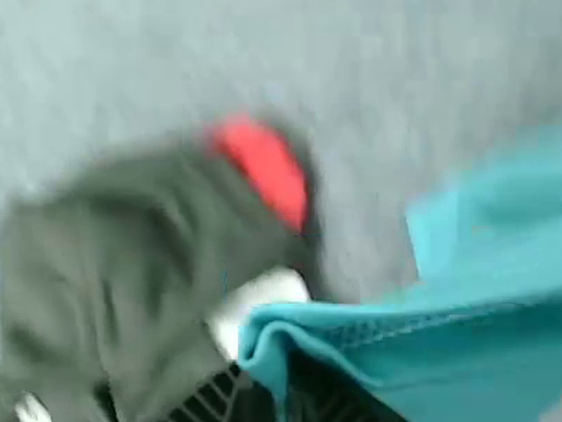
Input: Work out how far the spot at (203, 327) is from the camera's viewpoint.
a) 49.4 cm
b) 26.7 cm
c) 14.4 cm
Output: b
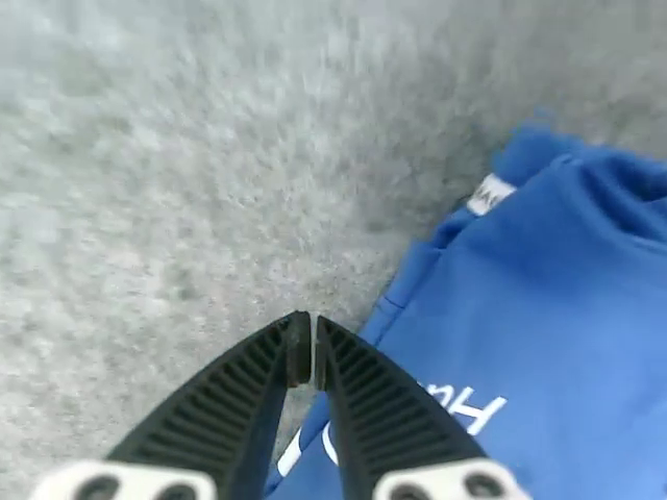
Input: Work out how far the spot at (36, 82) is from the camera's viewpoint.
a) 13.4 cm
b) 7.7 cm
c) 40.3 cm
d) 23.2 cm
Output: a
